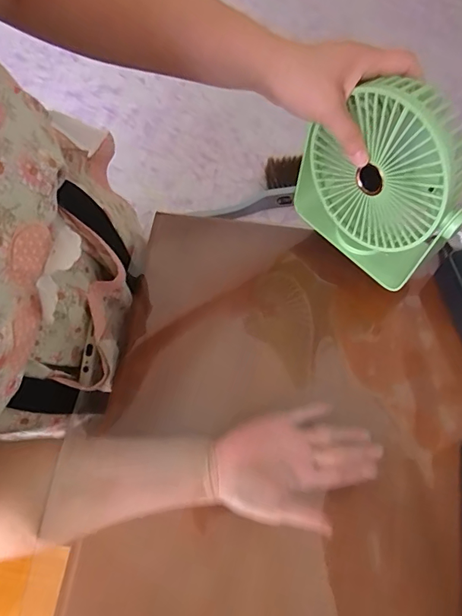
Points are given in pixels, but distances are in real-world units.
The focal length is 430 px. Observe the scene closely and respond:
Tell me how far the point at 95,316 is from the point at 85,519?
18.7 cm

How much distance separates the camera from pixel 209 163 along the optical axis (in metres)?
0.962

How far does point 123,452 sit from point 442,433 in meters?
0.316

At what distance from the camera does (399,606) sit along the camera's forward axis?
36.1cm

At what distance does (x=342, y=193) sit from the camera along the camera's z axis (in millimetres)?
431

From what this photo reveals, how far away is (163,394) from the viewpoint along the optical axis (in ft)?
1.800

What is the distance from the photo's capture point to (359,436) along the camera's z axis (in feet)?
1.343

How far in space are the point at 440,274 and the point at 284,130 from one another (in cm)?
60.5

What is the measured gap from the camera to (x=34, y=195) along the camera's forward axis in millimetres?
275

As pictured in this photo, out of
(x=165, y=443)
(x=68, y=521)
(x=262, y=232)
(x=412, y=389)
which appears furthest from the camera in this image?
(x=262, y=232)

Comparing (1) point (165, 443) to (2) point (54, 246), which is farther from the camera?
(1) point (165, 443)

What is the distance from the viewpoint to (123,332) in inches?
20.67

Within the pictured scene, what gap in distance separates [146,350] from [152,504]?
0.697 ft

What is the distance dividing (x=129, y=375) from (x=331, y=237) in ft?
0.949

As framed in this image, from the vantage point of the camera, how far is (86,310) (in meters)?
0.430

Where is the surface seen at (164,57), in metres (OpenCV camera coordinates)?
(-0.052, -0.201, 0.370)

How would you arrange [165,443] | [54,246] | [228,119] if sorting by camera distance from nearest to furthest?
[54,246] → [165,443] → [228,119]

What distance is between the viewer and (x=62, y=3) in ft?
1.133

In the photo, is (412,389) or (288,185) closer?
(412,389)

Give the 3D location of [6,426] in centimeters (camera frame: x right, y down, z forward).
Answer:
(-19.7, 10.6, 38.9)

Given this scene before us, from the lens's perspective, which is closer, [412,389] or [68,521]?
[68,521]

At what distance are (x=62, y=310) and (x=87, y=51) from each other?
8.44 inches

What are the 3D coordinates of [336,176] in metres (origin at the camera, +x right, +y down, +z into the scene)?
(0.106, -0.128, 0.423)
